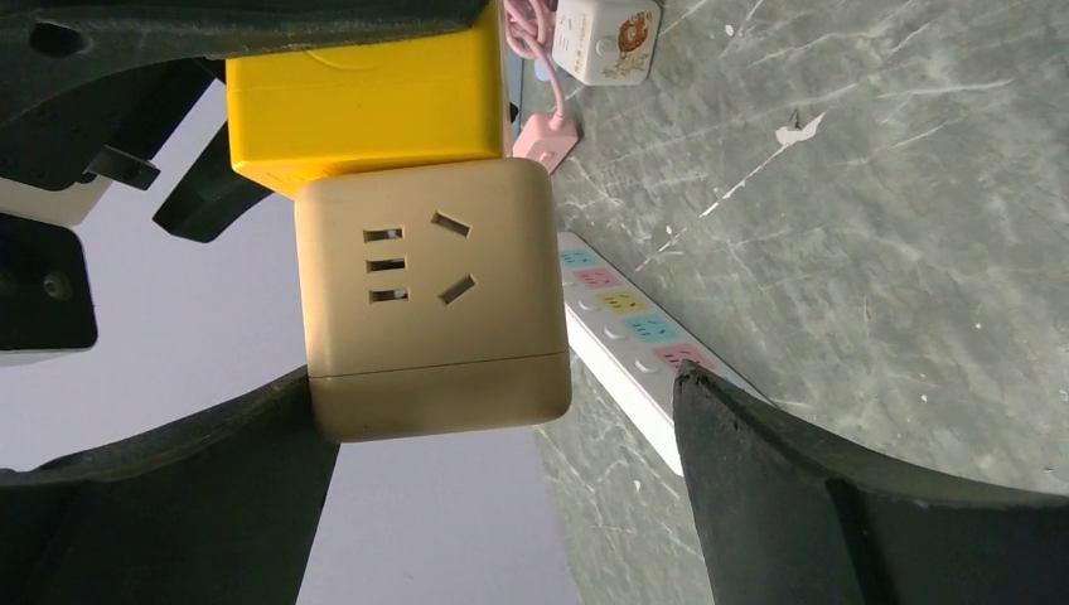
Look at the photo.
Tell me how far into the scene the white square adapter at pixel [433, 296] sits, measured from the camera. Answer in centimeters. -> 11.3 centimeters
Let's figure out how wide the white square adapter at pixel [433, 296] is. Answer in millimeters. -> 55 millimeters
